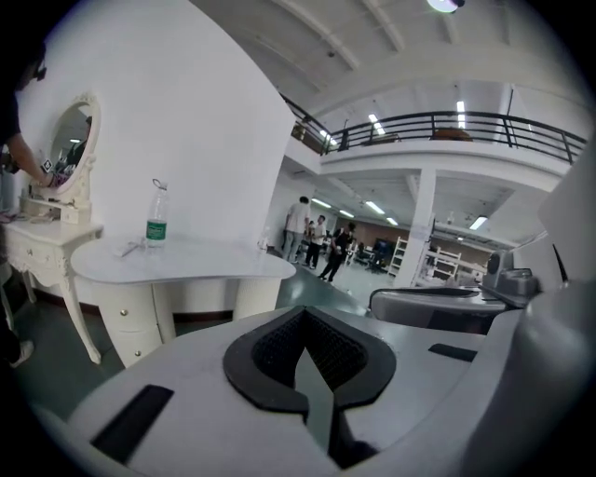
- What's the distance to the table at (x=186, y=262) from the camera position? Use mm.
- 538 millimeters.
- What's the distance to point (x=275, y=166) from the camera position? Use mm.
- 1059 millimeters.
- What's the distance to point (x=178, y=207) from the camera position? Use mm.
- 708 millimeters.
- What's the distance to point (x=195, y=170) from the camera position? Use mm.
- 727 millimeters.
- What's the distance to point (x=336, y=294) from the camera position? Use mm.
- 2373 millimeters.
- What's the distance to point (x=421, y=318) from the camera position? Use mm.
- 73 millimeters.
